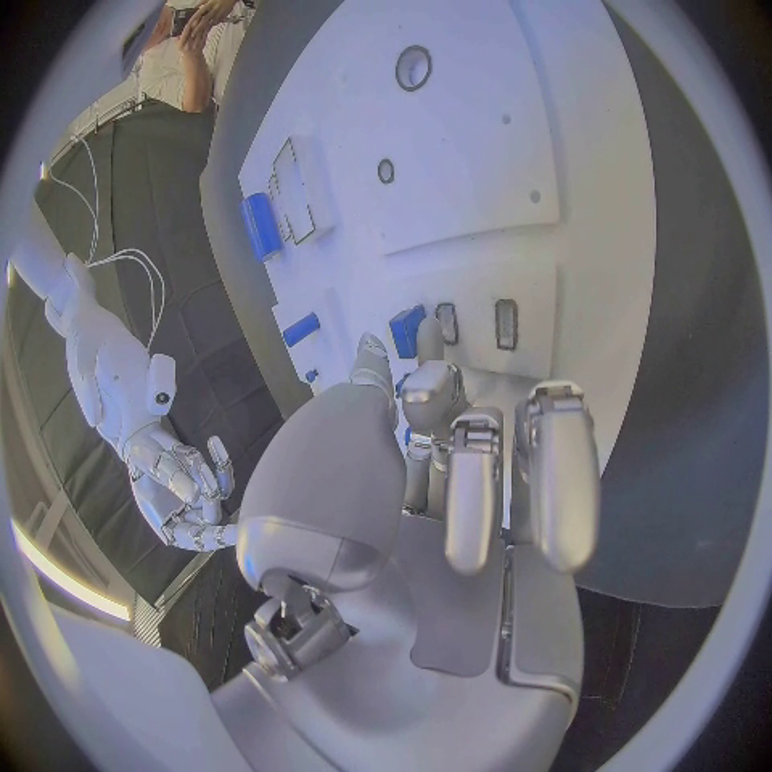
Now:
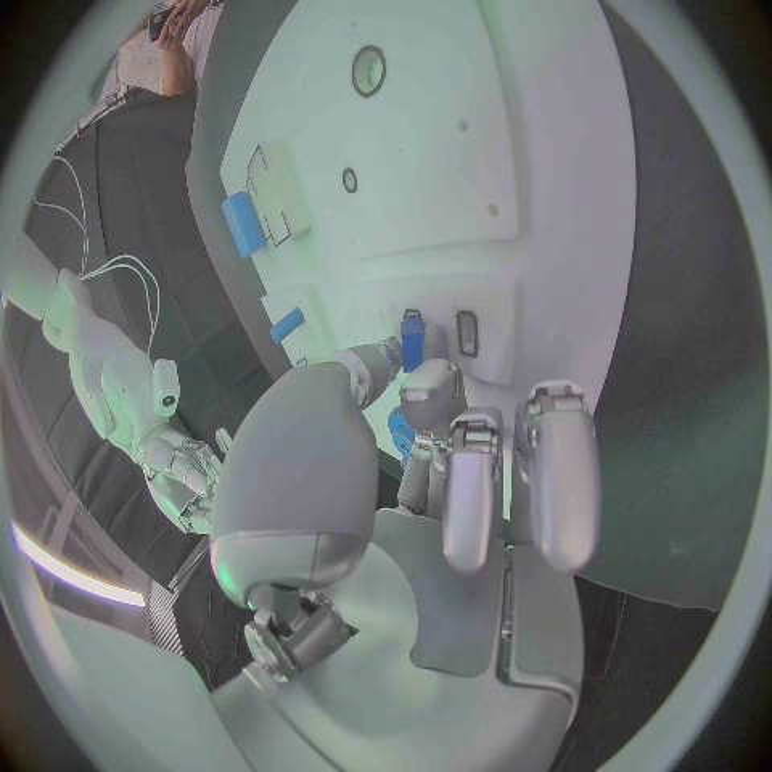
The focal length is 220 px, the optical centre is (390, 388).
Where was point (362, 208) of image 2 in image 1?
[397, 200]
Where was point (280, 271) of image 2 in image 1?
[296, 276]
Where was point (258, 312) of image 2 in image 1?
[266, 325]
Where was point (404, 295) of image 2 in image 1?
[437, 288]
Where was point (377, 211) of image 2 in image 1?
[414, 201]
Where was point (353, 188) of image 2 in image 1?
[389, 179]
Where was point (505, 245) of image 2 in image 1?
[544, 233]
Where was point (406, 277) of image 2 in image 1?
[440, 270]
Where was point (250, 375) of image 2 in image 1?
[251, 395]
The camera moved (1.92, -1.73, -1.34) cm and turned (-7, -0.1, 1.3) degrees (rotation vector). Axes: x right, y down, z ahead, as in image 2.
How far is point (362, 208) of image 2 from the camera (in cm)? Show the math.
In image 1: (397, 200)
Lens distortion: too large to triangulate
Estimated depth ≈ 11.4 cm
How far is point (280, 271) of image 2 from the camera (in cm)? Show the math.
In image 1: (296, 276)
Lens distortion: too large to triangulate
Estimated depth ≈ 23.1 cm
